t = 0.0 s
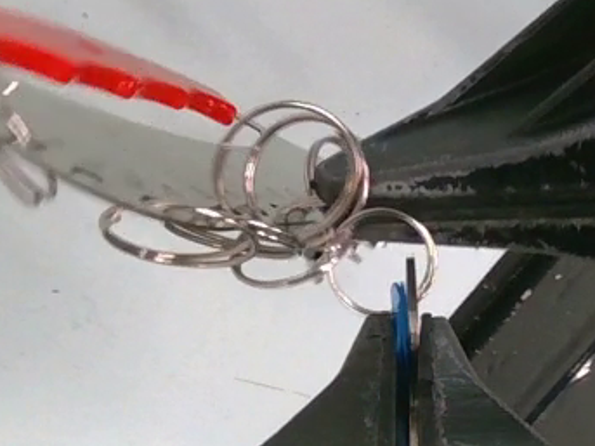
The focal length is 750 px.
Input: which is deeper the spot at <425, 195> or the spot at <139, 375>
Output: the spot at <139, 375>
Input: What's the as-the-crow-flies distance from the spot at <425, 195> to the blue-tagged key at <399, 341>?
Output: 1.0 inches
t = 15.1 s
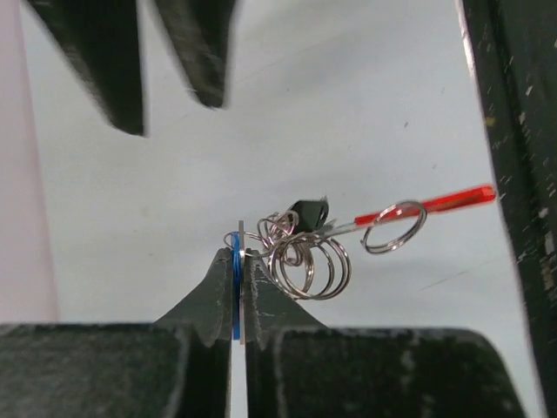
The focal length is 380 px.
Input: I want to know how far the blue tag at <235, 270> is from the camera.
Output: 4.6 inches
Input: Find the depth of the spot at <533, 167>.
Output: 12.3 inches
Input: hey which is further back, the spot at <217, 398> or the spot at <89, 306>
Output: the spot at <89, 306>
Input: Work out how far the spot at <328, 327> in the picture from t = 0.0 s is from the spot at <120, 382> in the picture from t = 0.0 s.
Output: 4.3 inches
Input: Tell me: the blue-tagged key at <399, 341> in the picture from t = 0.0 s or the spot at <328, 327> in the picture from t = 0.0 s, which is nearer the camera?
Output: the blue-tagged key at <399, 341> in the picture from t = 0.0 s
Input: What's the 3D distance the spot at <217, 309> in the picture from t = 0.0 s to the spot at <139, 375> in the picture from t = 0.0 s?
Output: 2.0 inches
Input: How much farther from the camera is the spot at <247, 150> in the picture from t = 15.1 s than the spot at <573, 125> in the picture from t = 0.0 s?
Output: 12.9 inches
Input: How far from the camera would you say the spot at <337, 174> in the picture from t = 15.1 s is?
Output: 15.5 inches
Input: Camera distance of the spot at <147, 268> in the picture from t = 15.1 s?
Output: 21.2 inches
